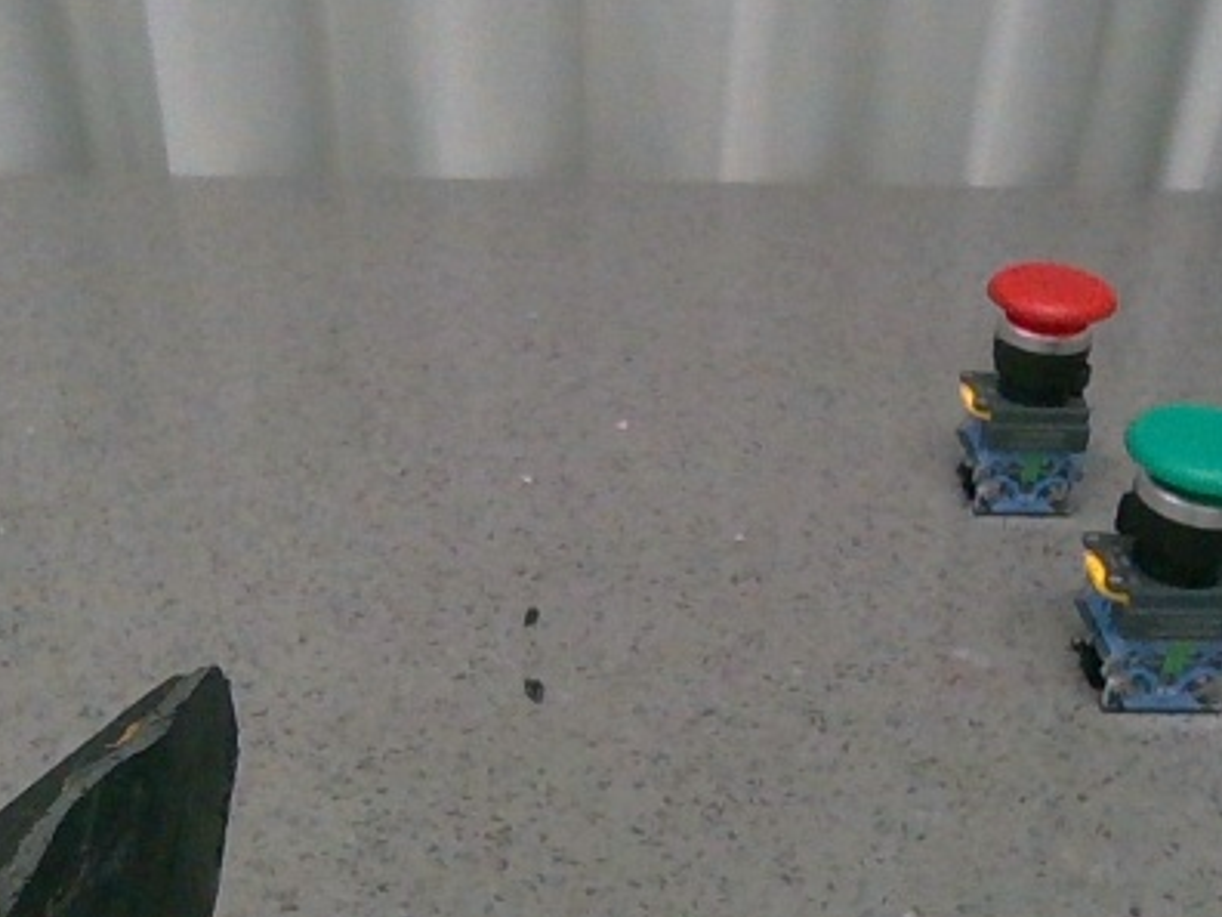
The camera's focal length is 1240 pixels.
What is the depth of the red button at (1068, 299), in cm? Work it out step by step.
Physical size ≈ 3.6 cm
Opposite edges: (992, 299), (1115, 299)
Size in the image = 1115 - 992 = 123 px
Depth = focal length · physical size / size in the image = 1240 · 3.6 / 123 = 36.3 cm
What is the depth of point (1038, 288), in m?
0.376
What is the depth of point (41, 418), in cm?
46.0
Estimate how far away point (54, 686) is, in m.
0.329
